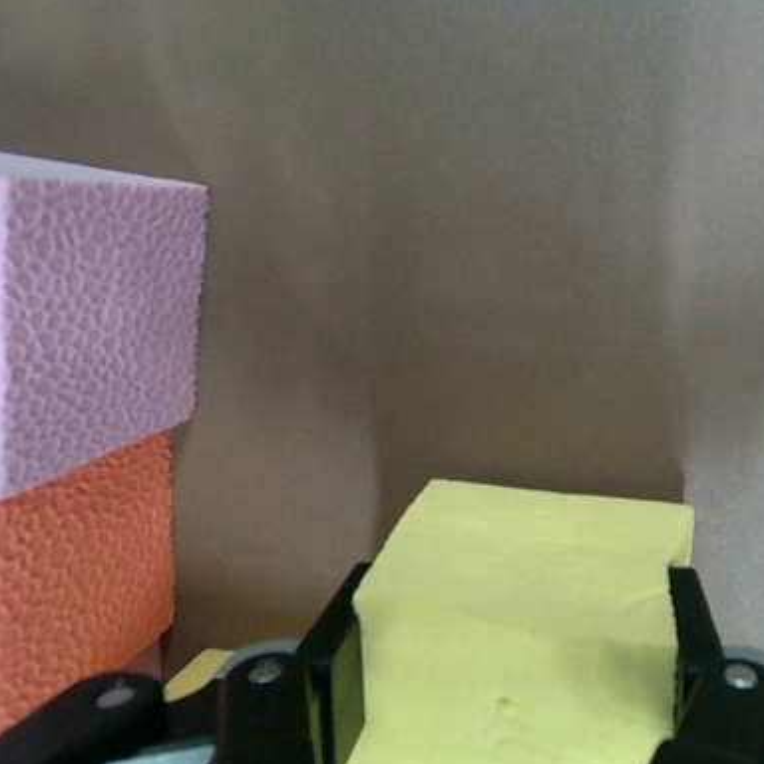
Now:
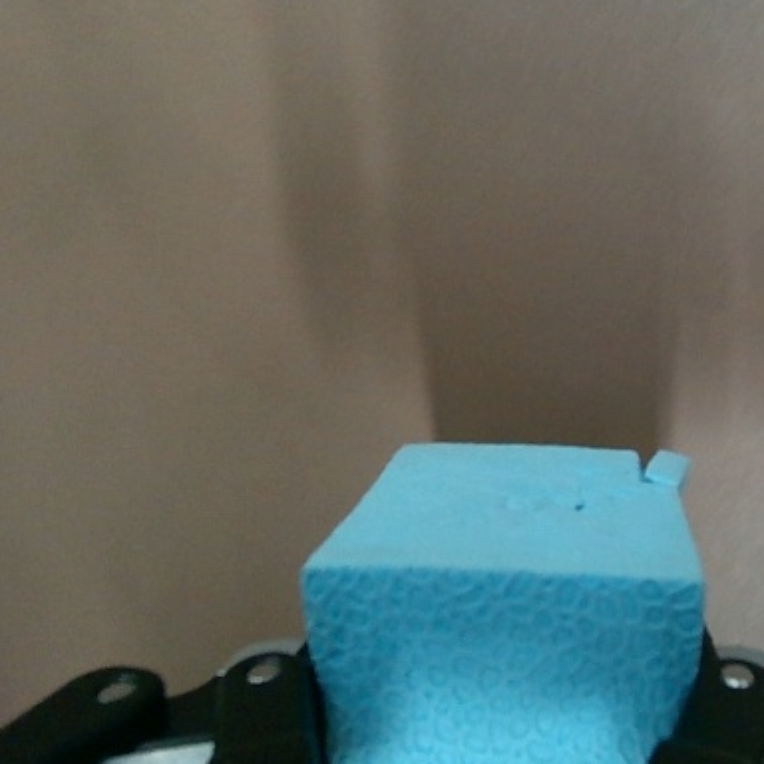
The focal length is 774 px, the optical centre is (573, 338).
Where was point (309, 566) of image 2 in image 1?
moved
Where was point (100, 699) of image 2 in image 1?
on the gripper
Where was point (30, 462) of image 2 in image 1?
out of view
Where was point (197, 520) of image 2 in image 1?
out of view
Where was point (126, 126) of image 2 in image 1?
out of view
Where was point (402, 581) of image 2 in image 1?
moved
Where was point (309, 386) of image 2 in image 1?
out of view
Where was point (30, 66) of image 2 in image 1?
out of view
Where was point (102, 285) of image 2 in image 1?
out of view
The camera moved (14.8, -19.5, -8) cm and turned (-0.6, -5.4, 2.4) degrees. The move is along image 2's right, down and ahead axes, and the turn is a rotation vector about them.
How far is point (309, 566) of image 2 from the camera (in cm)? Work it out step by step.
Same point in image 1: it moved, so can't triangulate
Depth by eye ≈ 10.8 cm
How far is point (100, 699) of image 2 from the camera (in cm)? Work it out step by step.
Same point in image 1: it moves with the camera, so can't triangulate
Depth by eye ≈ 10.6 cm
